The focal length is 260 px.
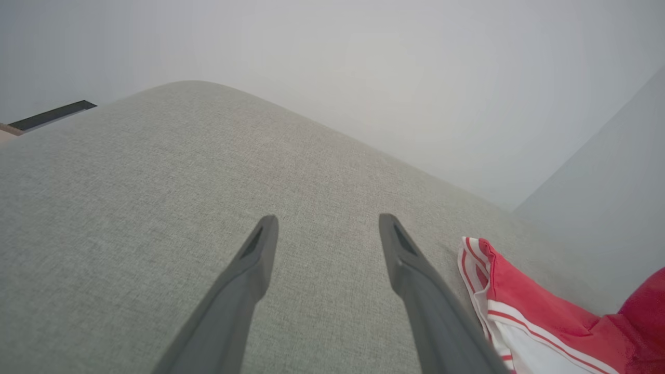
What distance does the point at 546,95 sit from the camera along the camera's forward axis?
1.911 ft

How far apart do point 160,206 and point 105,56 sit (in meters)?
0.811

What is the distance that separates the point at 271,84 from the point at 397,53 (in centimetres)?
32.8

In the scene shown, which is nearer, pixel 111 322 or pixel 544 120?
pixel 111 322

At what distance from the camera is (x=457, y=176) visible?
2.455ft

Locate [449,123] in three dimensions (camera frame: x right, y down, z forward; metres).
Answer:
(0.307, -0.147, 0.661)

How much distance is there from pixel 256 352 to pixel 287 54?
63.9cm

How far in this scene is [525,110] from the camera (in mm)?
612

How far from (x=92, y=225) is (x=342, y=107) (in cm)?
59.1

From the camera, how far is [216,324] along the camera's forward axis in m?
0.064

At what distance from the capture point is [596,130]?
1.970 feet

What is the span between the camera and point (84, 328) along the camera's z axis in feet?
0.462

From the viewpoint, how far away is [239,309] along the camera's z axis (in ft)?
0.231

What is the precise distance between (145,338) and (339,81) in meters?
0.623

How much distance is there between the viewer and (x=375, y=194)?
0.323 m

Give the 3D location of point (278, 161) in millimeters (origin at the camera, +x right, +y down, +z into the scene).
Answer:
(-64, -22, 310)

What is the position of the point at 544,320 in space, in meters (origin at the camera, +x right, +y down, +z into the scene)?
(0.197, 0.130, 0.227)

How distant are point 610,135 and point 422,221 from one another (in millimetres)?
650

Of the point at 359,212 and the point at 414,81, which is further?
the point at 414,81

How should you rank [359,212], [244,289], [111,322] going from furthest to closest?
[359,212] > [111,322] > [244,289]

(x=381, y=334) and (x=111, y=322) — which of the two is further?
(x=381, y=334)

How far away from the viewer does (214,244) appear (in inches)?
7.95

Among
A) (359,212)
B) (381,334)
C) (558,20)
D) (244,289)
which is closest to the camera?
(244,289)
